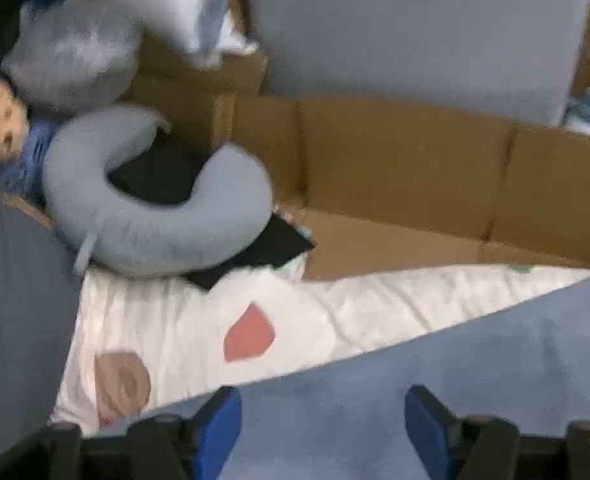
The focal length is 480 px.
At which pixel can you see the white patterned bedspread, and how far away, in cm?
[378,304], 59.5 cm

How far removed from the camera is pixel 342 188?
27.60 inches

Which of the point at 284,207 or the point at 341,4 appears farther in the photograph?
the point at 284,207

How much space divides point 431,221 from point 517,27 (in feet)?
1.03

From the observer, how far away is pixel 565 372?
0.50m

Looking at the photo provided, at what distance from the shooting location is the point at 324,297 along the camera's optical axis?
1.993 feet

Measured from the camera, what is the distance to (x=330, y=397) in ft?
1.65

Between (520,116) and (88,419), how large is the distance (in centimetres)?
70.3

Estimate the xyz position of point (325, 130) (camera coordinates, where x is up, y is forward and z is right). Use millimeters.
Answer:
(149, 629, 40)

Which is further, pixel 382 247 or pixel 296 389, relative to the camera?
pixel 382 247

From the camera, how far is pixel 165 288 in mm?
568

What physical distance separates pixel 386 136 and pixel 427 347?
0.913 feet

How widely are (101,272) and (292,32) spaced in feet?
1.30

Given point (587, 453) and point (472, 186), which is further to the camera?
point (472, 186)

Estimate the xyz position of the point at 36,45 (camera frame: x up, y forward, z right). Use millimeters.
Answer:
(234, 467, -308)

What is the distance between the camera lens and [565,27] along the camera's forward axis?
50.9cm

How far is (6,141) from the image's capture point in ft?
1.58

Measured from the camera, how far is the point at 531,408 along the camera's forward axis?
18.80 inches
